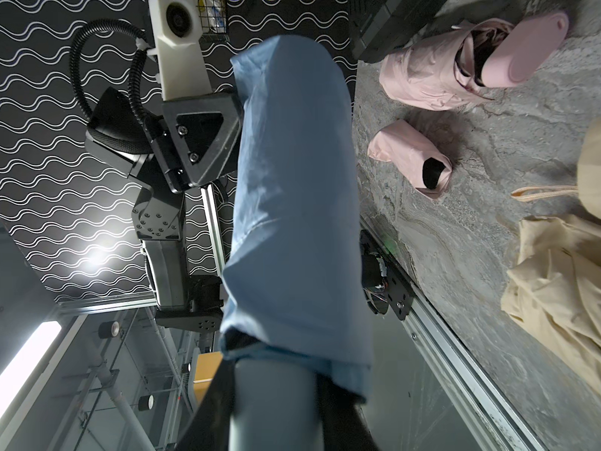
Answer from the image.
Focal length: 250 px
The 3D distance between point (140, 225) and point (46, 26) comes to 49.7 centimeters.
From point (413, 174) to point (465, 315) it is 18.5 centimeters.
Point (413, 174) lies at roughly 34.4 centimeters from the camera.
The range from the camera to point (415, 25) is 34.5 centimeters.
Taking point (465, 315) as the reference, point (46, 26) is farther away by 10.6 centimeters.
Judging by eye, point (428, 117) is 37.8 centimeters from the camera.
Point (428, 117) and point (415, 25) are 11.2 centimeters apart.
